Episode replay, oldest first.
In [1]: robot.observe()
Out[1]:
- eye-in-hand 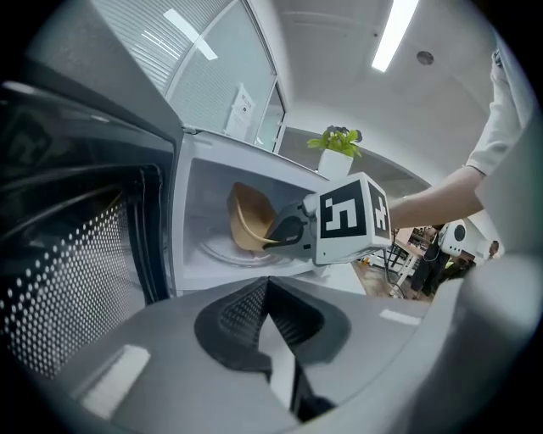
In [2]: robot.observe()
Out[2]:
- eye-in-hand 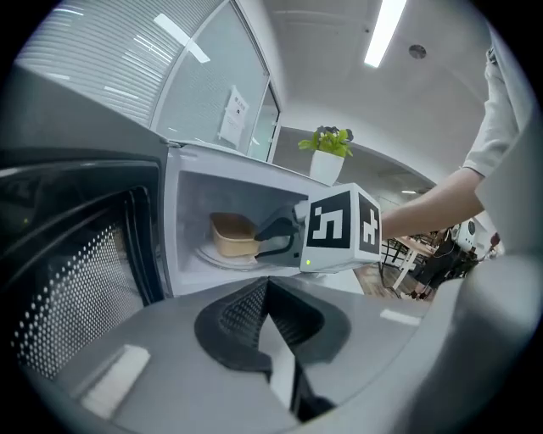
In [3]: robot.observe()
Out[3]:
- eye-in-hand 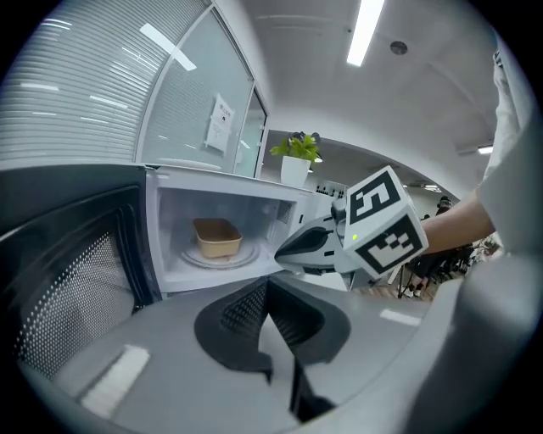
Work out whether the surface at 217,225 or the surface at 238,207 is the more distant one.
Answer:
the surface at 238,207
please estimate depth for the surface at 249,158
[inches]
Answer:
80.8 inches
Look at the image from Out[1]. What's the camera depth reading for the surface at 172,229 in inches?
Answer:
5.1 inches
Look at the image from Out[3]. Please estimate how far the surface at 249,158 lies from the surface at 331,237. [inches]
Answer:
86.1 inches
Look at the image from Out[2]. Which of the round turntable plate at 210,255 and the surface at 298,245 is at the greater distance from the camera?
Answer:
the round turntable plate at 210,255
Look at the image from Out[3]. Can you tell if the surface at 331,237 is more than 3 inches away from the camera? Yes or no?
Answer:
yes
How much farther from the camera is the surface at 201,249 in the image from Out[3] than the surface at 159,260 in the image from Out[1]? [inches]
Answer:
7.4 inches
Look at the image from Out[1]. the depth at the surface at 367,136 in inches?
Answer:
74.2 inches
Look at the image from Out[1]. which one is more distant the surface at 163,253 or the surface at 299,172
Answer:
the surface at 299,172
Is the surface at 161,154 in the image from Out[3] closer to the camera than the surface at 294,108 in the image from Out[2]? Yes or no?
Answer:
yes
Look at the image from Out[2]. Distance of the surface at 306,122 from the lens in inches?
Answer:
84.2 inches
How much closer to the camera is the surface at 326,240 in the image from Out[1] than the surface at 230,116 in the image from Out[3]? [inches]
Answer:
37.8 inches
